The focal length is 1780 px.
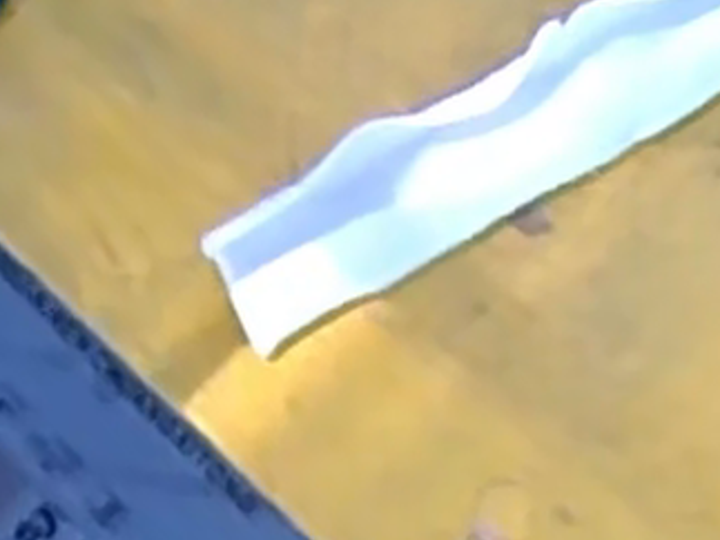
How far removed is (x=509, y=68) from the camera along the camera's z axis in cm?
157.1

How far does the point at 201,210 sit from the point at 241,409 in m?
0.191

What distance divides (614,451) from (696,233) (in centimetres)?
21.0

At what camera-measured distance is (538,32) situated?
156.7 centimetres

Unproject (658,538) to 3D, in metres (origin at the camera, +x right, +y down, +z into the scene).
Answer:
(0.243, 0.219, 1.428)

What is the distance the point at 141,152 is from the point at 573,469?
491 millimetres

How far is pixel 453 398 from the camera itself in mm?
1498

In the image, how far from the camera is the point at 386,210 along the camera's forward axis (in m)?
1.543

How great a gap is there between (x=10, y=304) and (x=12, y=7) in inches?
57.90

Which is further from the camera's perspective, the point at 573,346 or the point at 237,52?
the point at 237,52

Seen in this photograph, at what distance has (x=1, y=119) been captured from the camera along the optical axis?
1.693 meters

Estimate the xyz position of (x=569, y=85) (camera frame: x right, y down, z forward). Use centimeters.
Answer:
(18.4, -16.2, 155.3)

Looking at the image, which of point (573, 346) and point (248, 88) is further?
point (248, 88)

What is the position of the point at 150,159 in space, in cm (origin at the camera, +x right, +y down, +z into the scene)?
(-18.6, -9.9, 163.0)

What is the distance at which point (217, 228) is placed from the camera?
1.546 m

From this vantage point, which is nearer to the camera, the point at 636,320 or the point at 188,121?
the point at 636,320

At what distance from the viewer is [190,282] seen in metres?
1.551

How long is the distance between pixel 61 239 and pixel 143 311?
0.114m

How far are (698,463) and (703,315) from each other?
0.131 m

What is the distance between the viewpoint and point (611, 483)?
145.6cm

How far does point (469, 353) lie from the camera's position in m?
1.509
